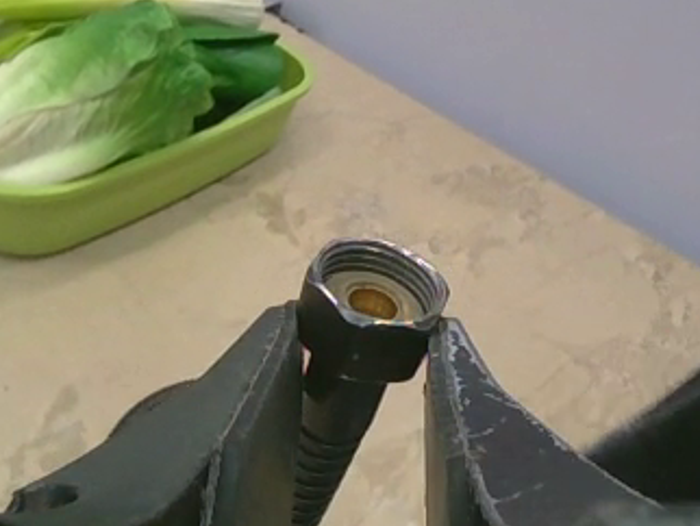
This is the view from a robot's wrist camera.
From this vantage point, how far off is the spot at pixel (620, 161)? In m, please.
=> 0.880
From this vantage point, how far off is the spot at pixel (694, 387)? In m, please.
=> 0.257
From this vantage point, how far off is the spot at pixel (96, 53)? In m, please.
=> 0.559
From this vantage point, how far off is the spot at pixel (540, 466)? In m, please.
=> 0.084
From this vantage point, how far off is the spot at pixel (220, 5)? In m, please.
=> 0.746
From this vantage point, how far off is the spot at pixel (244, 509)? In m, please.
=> 0.091
